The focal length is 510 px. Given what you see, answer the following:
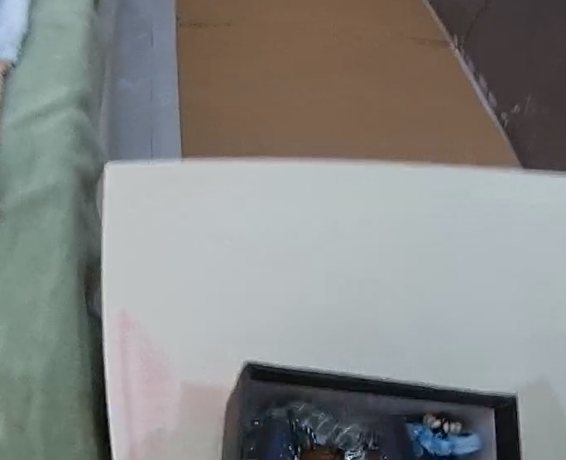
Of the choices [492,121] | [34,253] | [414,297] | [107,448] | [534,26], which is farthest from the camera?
[492,121]

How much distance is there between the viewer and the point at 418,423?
0.590 feet

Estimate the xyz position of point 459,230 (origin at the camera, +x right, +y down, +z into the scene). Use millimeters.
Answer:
(103, -1, 287)

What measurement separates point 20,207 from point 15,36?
14.7 centimetres

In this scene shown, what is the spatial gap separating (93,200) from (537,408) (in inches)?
10.77

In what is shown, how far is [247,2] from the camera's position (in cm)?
114.5

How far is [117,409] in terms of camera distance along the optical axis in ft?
0.639

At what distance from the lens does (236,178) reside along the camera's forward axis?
27.2 cm

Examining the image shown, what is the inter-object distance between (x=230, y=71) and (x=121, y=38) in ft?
0.838

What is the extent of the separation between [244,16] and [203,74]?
0.238 m

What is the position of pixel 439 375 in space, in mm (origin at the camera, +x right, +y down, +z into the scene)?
(77, 71, 234)

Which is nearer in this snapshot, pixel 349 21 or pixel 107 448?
pixel 107 448

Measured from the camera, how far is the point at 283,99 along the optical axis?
97.0cm

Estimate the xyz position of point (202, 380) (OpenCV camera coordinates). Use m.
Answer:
(-0.035, 0.064, 0.210)

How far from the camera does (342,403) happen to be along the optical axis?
0.175 m

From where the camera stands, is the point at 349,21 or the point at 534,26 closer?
the point at 534,26

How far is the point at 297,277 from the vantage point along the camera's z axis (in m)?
0.248

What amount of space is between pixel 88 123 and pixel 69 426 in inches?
7.94

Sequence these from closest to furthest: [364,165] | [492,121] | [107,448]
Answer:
[107,448]
[364,165]
[492,121]

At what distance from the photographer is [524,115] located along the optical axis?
3.270 ft

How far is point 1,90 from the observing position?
0.925 feet

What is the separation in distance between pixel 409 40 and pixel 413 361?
1.122 metres

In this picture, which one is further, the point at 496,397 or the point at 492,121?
the point at 492,121
